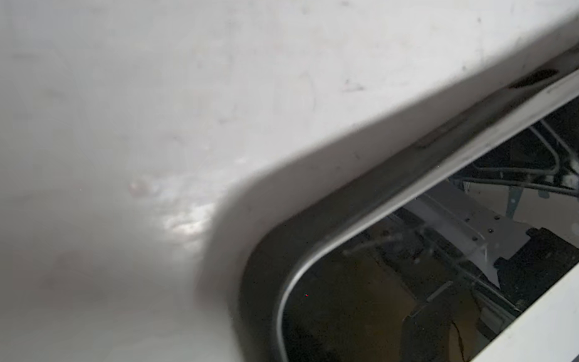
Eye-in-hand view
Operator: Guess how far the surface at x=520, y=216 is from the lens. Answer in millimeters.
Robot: About 114 mm
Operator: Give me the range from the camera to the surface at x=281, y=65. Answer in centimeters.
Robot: About 6.9 cm
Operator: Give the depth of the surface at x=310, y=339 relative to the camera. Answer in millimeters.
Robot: About 80 mm
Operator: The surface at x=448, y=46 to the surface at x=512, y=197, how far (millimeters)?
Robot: About 42 mm
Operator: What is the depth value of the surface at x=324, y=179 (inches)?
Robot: About 3.3 in
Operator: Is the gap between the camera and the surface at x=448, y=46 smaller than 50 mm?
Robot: No
